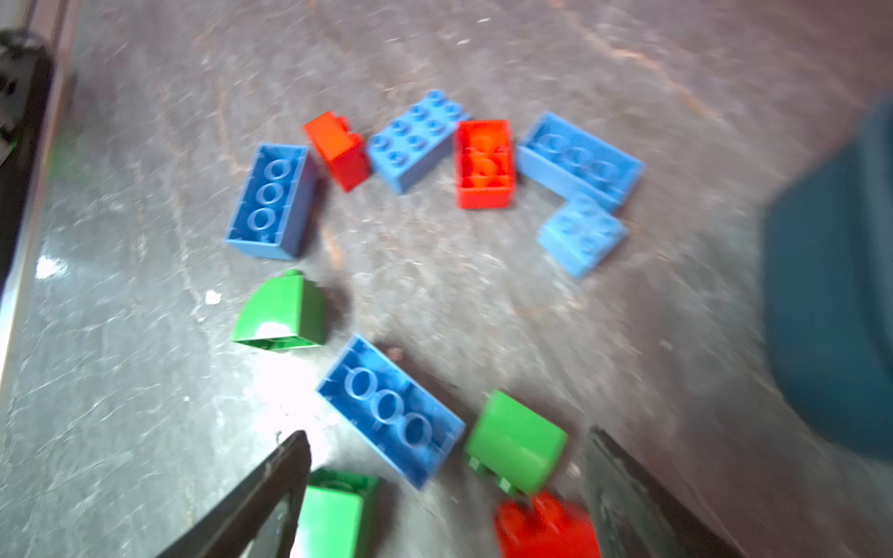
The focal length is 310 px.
Q1. In a horizontally flipped copy of this photo, which side would the blue brick at pixel <391, 410> be on compared with the red brick at pixel <545, 527>, right or left?
A1. right

Q2. If the blue brick at pixel <391, 410> slid into the red brick at pixel <545, 527>, which way would the red brick at pixel <545, 527> get knocked from the camera's view, left or right?
A2. right

